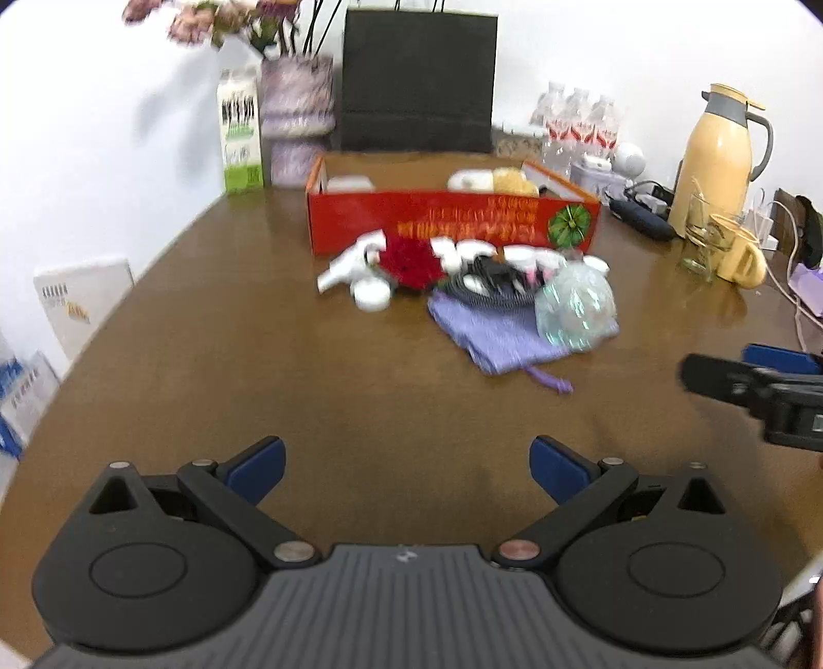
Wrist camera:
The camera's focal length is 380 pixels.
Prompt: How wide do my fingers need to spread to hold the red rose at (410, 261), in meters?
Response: Probably around 0.053 meters.

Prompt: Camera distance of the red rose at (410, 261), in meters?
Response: I'd say 0.317 meters.

